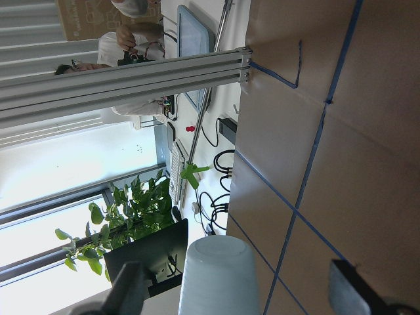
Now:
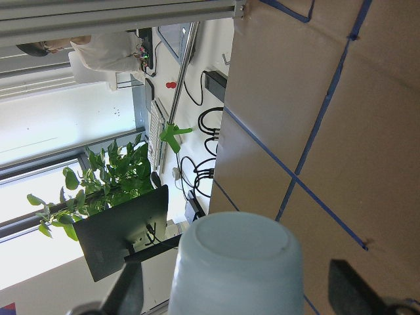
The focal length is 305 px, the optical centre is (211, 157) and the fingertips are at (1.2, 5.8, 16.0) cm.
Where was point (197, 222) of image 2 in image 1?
[197, 240]
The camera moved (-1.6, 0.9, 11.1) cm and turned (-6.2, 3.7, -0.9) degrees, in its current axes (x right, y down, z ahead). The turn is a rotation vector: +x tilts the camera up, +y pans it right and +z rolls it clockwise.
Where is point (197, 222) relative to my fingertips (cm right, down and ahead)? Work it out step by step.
Same point in image 1: (197, 240)
Lens distortion: small, but the point shifts too little to triangulate reliably
Estimated depth ≈ 15.2 cm
Right of the camera = (x - centre x) * depth / focal length = (197 - 211) * 15.2 / 305 = -0.7 cm
Down from the camera = (y - centre y) * depth / focal length = (222 - 157) * 15.2 / 305 = 3.2 cm
Offset = (right, down, depth) - fingertips = (-0.7, 3.2, 15.2) - (1.2, 5.8, 16.0) = (-1.9, -2.6, -0.8) cm
Would the fingertips close on that exact spot? no
